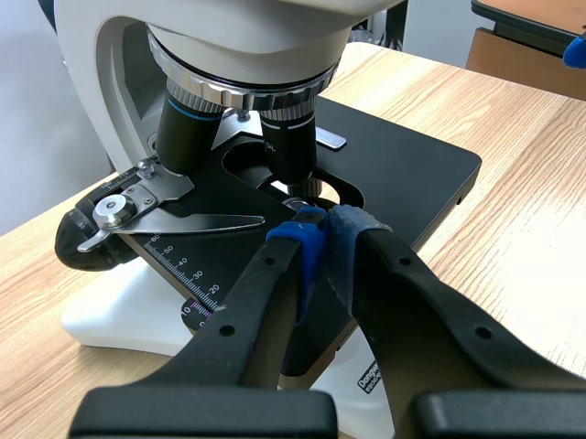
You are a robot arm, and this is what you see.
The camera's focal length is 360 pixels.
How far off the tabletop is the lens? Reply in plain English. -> It's 29.6 centimeters up.
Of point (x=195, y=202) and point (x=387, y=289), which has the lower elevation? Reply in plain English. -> Point (x=195, y=202) is lower.
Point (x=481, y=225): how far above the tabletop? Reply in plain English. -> It's 0.0 centimeters up.
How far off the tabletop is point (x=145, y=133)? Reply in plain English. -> It's 18.9 centimeters up.
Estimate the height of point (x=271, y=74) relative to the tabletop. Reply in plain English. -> Its height is 24.5 centimeters.
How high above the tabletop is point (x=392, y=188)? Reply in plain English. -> Its height is 18.4 centimeters.
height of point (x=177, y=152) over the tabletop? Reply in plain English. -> Its height is 20.4 centimeters.
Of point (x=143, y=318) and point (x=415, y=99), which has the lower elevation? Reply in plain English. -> Point (x=415, y=99) is lower.
